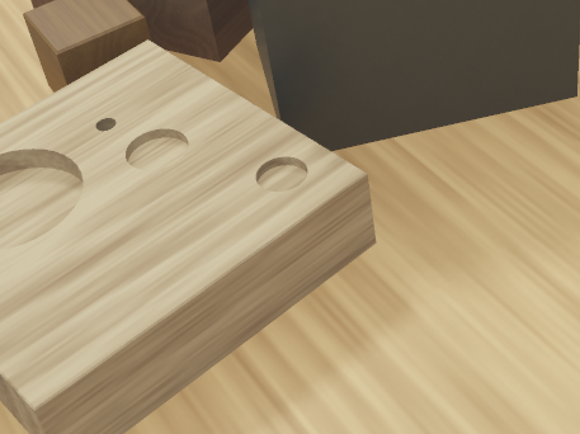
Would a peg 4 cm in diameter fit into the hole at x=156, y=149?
No
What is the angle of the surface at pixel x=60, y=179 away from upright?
About 90°
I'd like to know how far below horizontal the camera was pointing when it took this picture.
About 43°
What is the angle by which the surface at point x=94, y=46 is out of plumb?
About 1°
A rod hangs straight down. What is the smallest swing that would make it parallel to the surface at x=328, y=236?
About 0°
